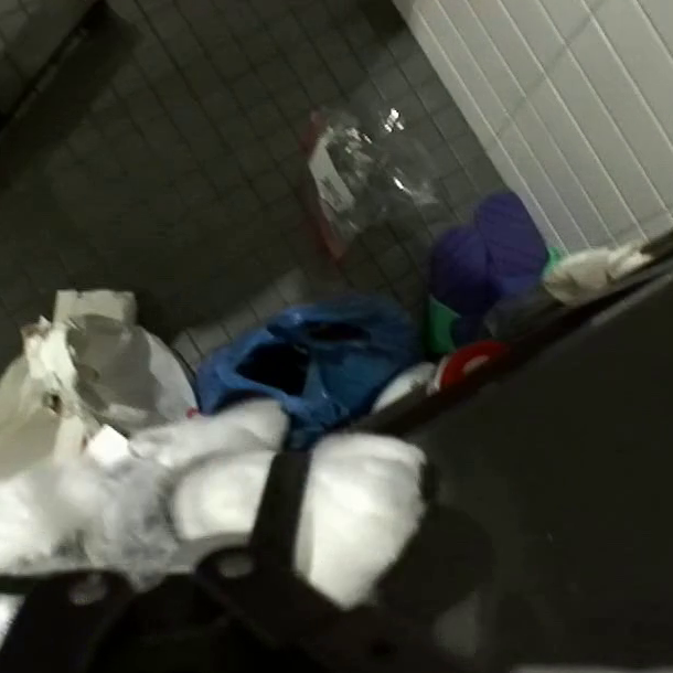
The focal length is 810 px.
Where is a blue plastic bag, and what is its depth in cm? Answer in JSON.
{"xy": [324, 354], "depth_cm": 108.6}
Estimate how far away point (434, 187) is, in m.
1.232
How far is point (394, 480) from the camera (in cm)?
24.2
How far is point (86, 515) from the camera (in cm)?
26.0
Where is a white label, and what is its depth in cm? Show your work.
Location: (334, 194)
Opposite edges: (314, 151), (344, 212)
Apparent size = √((344 - 314)² + (212 - 151)²) = 68 px
Real size ≈ 10.2 cm
Depth = focal length × real size / apparent size = 810 × 10.2 / 68 = 121.5 cm
